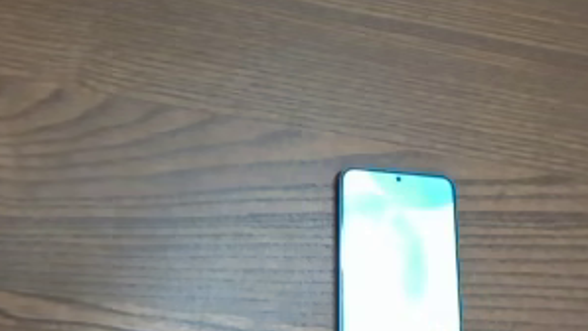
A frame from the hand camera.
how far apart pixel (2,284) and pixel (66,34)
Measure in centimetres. around 15.4 cm
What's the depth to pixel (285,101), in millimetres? around 407 mm
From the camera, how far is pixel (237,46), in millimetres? around 410 mm
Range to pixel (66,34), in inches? around 15.0 in
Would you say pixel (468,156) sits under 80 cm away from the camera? yep
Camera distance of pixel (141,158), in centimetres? around 37.2 cm
